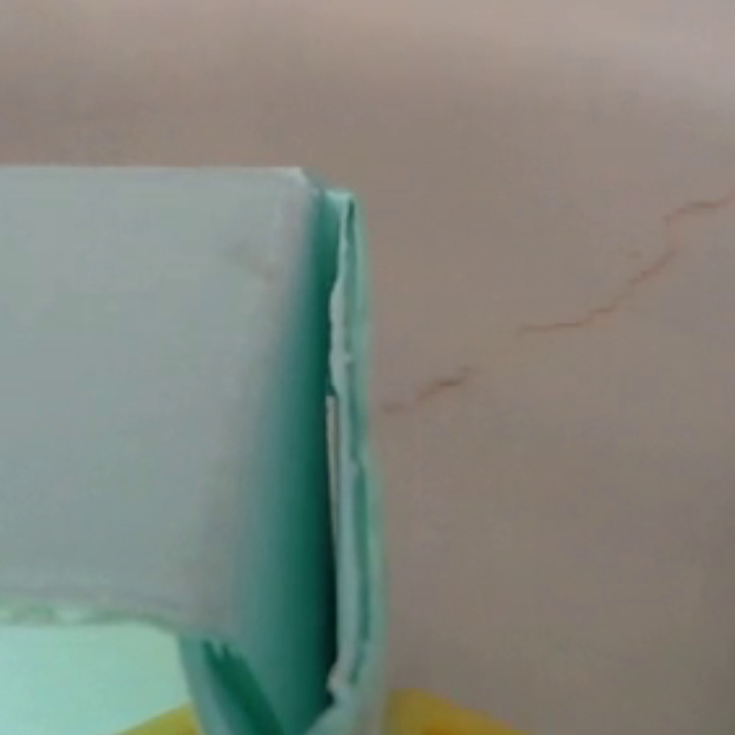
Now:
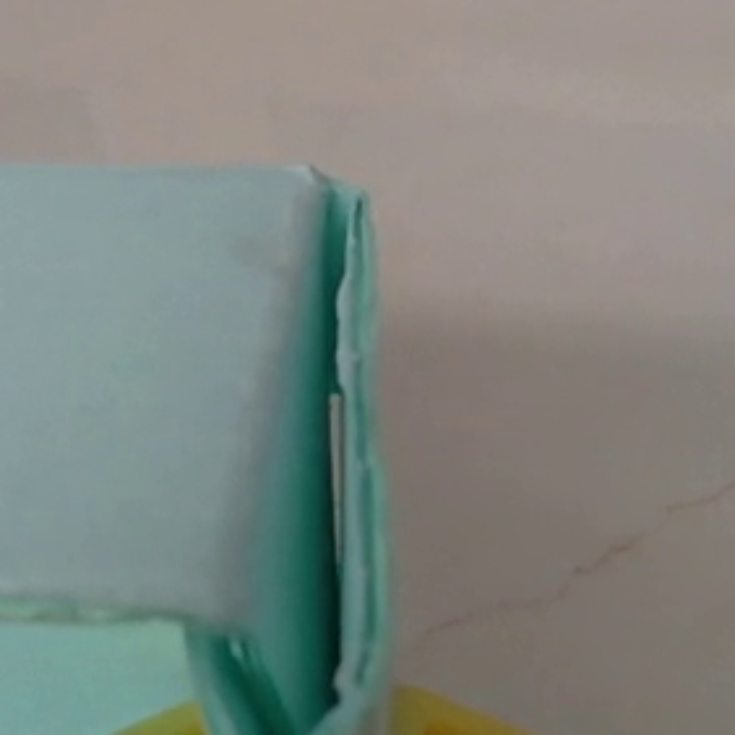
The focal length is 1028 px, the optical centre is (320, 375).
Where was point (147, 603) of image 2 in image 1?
moved
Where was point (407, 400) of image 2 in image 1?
[202, 135]
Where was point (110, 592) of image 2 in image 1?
moved
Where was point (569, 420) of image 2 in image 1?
[412, 190]
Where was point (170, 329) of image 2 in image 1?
moved
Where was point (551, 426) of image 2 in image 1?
[386, 195]
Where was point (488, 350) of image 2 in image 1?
[322, 70]
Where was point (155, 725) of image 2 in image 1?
moved
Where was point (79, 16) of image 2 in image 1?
out of view
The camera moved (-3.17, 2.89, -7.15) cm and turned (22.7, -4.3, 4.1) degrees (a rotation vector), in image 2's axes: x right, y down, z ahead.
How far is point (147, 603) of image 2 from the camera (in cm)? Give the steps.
In image 1: it moved, so can't triangulate
Estimated depth ≈ 5.0 cm
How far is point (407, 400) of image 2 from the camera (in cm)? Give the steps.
In image 1: (202, 135)
Lens distortion: small
Corrected for the turn = (202, 135) rotated by (-22.7, 4.3, -4.1) degrees = (280, 554)
Parallax in y = 554 − 400 = 154 px
Pixels from centre = 554 − 375 = 179 px
Depth = (focal length × move down − pixels from centre × move ahead) / parallax = (1028 × 2.89 − 179 × (-7.15)) / 154 = (2970.92 − (-1279.85)) / 154 = 4250.77 / 154 = 27.6 cm
